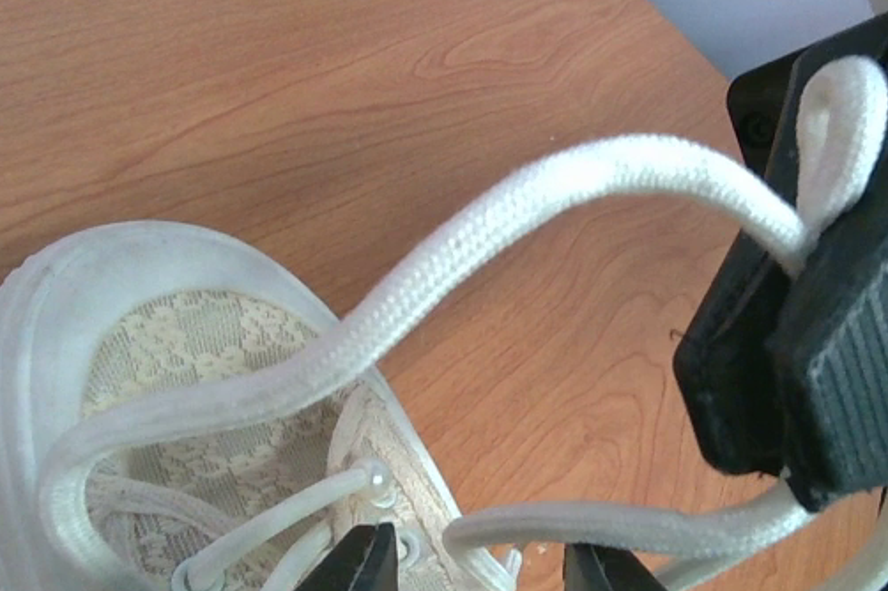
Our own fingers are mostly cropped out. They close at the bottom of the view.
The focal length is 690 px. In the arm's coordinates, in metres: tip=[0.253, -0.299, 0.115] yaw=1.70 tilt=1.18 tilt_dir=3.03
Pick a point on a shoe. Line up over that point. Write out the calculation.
Shoe: pixel (275, 448)
Where the gripper would land: (483, 569)
Gap right in the picture ≈ -0.017 m
Gap up in the picture ≈ 0.048 m
Picture right, in the arm's axes = (cos(yaw), sin(yaw)) = (cos(1.70), sin(1.70)) = (-0.129, 0.992)
Picture up, in the arm's axes = (-sin(yaw), cos(yaw)) = (-0.992, -0.129)
Move = gap right × picture right + gap up × picture up = -0.017 × (-0.129, 0.992) + 0.048 × (-0.992, -0.129) = (-0.045, -0.023) m
Target = tip + move = (0.253, -0.299) + (-0.045, -0.023) = (0.208, -0.322) m
Distance to move = √((-0.045)² + (-0.023)²) = 0.051 m
Lined up before moving (within 0.02 m)? 0.051 ≥ 0.02, so no
